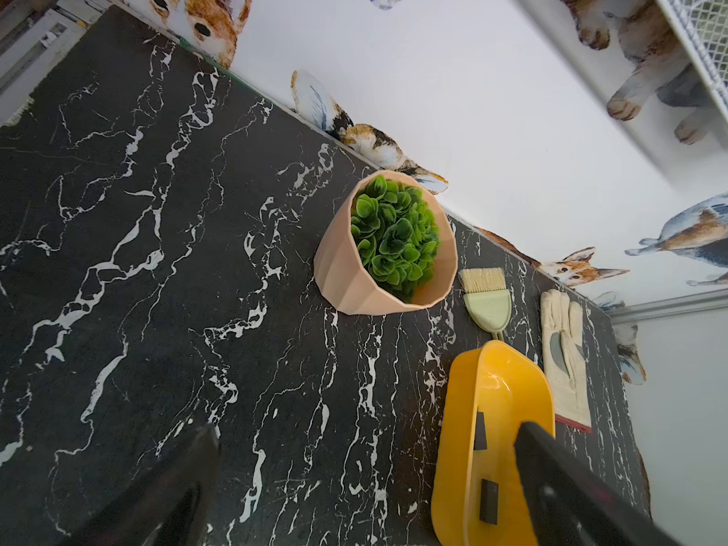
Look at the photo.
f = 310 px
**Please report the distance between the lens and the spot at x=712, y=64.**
20.0 cm

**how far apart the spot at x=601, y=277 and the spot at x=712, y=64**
59.6 cm

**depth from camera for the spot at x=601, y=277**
68.9 cm

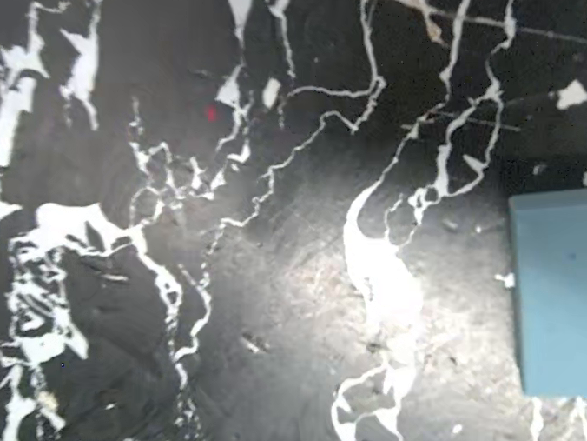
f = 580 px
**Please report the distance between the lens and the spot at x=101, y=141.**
14.7 cm

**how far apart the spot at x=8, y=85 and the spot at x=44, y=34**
1.6 cm

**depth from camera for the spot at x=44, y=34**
14.1 cm

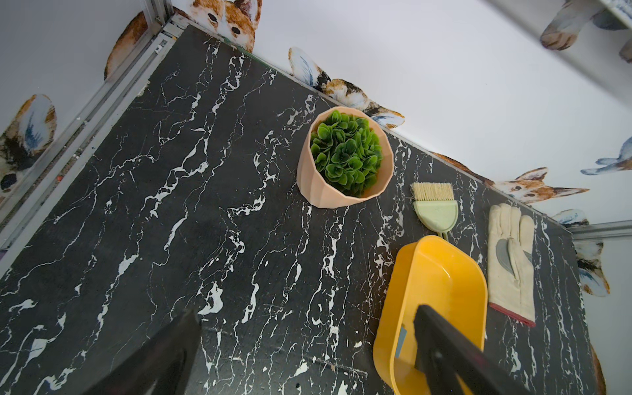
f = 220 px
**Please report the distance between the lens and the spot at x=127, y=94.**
36.3 cm

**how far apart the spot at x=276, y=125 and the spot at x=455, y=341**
40.5 cm

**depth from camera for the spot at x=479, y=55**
35.7 cm

